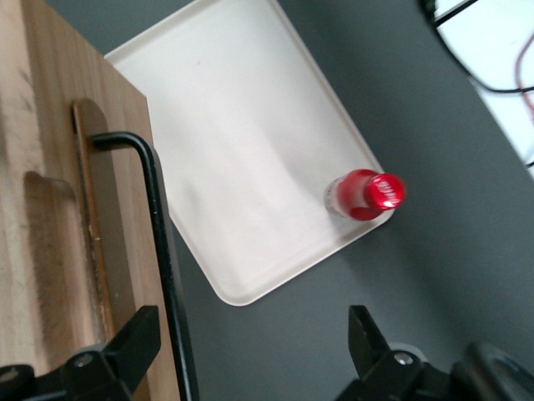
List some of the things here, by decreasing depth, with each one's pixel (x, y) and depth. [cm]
1. white tray: [250, 135]; 43.6 cm
2. red bottle: [360, 195]; 26.9 cm

